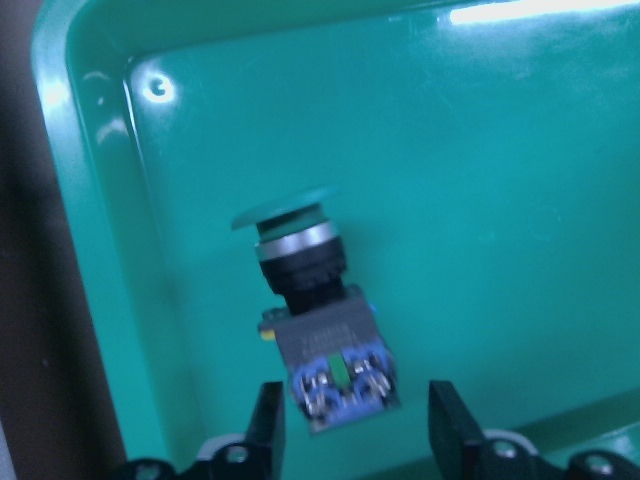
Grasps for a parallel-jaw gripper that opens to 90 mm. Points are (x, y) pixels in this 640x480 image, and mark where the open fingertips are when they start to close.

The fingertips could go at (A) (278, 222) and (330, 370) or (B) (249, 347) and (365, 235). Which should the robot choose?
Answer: B

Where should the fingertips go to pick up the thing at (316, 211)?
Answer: [[226, 319], [379, 276]]

